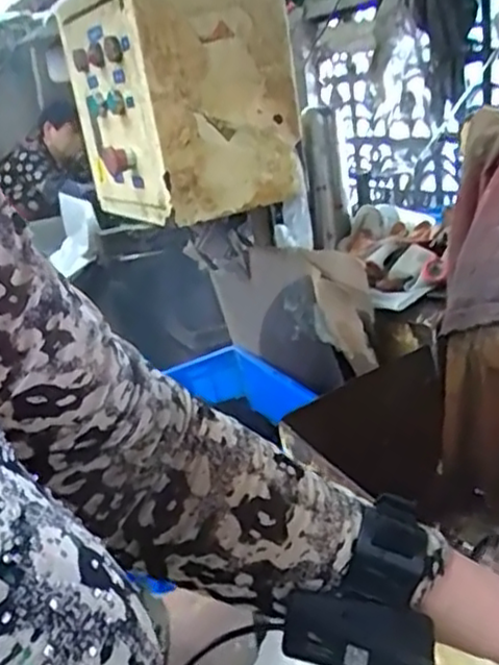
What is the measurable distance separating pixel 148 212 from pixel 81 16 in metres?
0.256

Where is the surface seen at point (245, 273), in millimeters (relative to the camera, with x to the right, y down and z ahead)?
(-6, -91, 1090)

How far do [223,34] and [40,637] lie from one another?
79.0 centimetres

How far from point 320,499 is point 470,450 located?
1.718ft

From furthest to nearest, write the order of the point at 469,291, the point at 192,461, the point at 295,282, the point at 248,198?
the point at 295,282 → the point at 248,198 → the point at 469,291 → the point at 192,461

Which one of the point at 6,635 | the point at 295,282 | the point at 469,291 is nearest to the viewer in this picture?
the point at 6,635

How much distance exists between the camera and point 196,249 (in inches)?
43.41

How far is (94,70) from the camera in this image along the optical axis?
3.035 feet

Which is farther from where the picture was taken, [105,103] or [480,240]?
[105,103]

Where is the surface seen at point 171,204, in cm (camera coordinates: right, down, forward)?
(-9.5, -15.5, 86.1)

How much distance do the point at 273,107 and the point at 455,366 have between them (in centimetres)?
39.1

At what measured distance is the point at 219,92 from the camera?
0.849 m

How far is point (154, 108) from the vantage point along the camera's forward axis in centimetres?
81.0

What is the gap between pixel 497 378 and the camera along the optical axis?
73.9 centimetres

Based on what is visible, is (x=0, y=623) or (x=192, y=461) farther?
(x=192, y=461)

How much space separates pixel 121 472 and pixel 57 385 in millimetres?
65

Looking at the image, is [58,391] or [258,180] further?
[258,180]

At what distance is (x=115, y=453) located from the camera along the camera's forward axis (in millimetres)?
325

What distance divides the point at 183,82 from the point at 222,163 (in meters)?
0.105

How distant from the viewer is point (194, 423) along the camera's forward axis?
1.176 feet

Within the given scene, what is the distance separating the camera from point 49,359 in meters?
0.277

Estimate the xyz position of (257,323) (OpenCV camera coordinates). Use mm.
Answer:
(13, -14, 1112)

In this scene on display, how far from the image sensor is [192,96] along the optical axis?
0.824m
